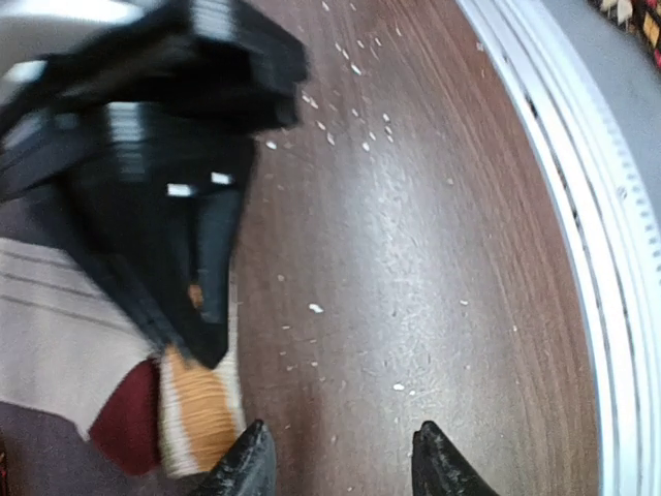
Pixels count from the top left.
The spot at pixel x=290, y=60 is at a depth of 8.2 cm.
From the lens, the spot at pixel x=588, y=242 is about 18.6 cm away.
Checking the spot at pixel x=261, y=191 against the spot at pixel x=578, y=155, the one with less depth is the spot at pixel x=261, y=191.
In this image, the depth of the spot at pixel x=96, y=251 is roughly 8.0 cm.
The spot at pixel x=52, y=264 has a depth from the camera of 12.9 cm.
The camera sees the spot at pixel x=607, y=431 at a depth of 15.5 cm.
